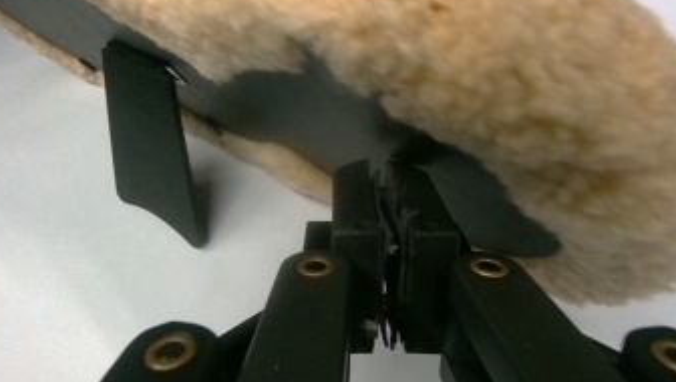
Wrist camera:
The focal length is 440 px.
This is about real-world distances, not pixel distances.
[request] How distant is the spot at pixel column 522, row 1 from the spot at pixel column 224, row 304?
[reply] 14.2 cm
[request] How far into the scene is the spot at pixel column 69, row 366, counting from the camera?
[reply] 15.5 cm
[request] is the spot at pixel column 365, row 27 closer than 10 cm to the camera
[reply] Yes
